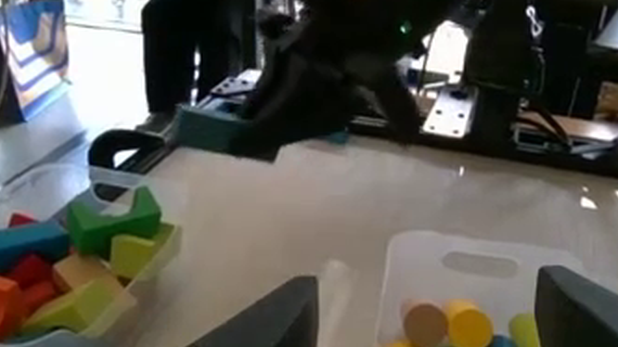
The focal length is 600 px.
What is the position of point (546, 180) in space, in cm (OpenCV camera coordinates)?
(27.8, 0.9, 68.4)

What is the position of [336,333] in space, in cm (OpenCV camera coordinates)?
(2.2, 12.3, 46.1)

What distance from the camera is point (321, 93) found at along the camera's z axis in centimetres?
38.5

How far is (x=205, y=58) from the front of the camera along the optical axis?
260.6cm

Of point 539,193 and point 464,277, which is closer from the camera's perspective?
point 464,277

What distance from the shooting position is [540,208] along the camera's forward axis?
24.82 inches

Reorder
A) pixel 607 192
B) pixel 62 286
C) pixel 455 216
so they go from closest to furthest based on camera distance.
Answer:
pixel 62 286 < pixel 455 216 < pixel 607 192

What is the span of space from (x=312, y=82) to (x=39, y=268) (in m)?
0.237

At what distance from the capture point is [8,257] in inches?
16.95

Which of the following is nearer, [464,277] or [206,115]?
[206,115]

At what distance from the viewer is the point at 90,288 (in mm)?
421

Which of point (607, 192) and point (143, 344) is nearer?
point (143, 344)

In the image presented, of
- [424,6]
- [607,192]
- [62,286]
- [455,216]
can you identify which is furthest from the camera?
[607,192]

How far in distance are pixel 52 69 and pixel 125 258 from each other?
2.951 m

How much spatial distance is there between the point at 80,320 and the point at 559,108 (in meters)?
0.871

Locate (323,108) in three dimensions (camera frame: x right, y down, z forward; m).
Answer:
(0.010, -0.042, 0.392)

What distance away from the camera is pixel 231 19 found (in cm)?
243.1

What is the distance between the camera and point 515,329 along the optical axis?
0.422 metres

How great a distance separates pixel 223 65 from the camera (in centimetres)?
255.8

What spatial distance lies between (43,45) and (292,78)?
297.1cm

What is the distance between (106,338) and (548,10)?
2.713 ft

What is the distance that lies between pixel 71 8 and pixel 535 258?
3781 millimetres

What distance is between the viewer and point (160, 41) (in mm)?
2600
